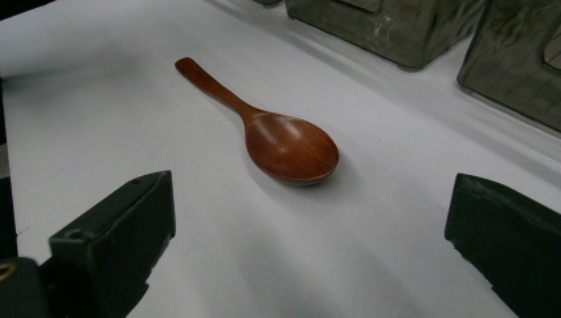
Q1. How far apart are the surface at (494, 225) and the wooden spoon @ (278, 133) in real space, point to point in meters?
A1. approximately 0.109 meters

Q2. From where this photo was taken, how far away is the surface at (203, 259) in meters?
A2. approximately 0.140 meters

Q3. Estimate depth: the wooden spoon @ (278, 133). I need it in meters.
A3. approximately 0.160 meters

Q4. Check if the surface at (549, 143) is closer to camera than the surface at (401, 294).
A4. no

Q5. What's the camera's distance to the surface at (146, 155) in meters?
A5. approximately 0.192 meters

Q6. How much distance separates the camera from the surface at (429, 33) in meters?
A6. approximately 0.182 meters

